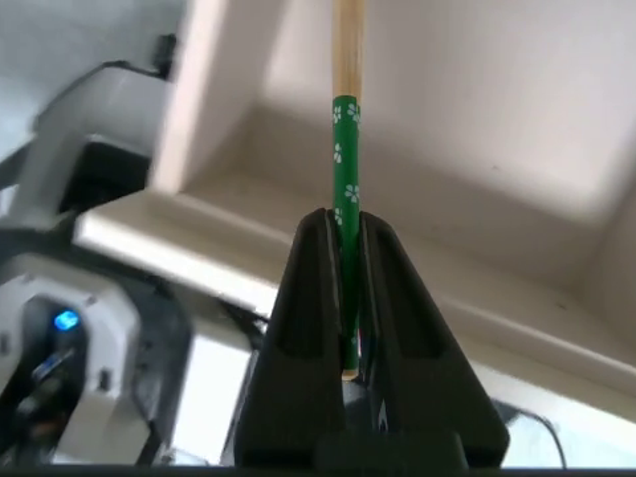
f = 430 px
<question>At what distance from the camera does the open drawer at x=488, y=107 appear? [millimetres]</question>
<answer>Roughly 356 mm from the viewpoint.</answer>
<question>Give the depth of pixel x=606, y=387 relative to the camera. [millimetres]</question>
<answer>It's 261 mm away.</answer>
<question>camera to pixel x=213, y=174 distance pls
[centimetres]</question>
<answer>Its depth is about 33.8 cm.</answer>
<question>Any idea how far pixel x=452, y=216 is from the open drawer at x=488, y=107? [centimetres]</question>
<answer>I get 9.5 cm.</answer>
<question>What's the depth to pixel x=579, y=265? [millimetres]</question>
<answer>Somewhere near 381 mm.</answer>
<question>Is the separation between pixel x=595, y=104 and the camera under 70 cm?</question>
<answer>Yep</answer>
